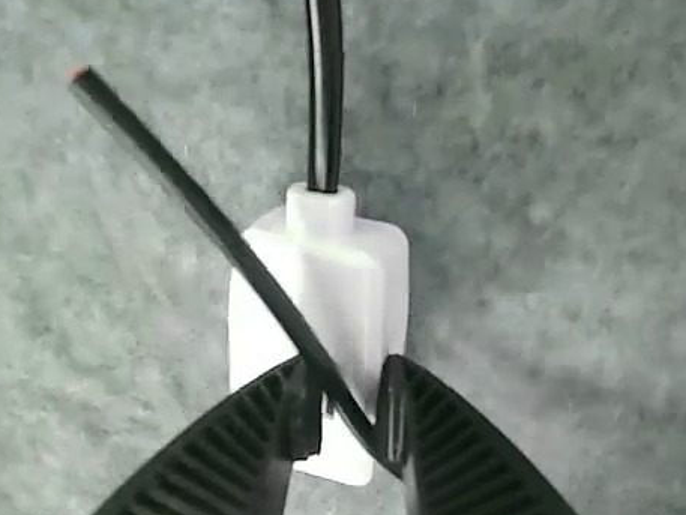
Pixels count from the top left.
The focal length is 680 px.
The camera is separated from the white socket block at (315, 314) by 12.1 centimetres.
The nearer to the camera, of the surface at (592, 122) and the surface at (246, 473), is the surface at (246, 473).
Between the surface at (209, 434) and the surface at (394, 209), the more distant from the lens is the surface at (394, 209).
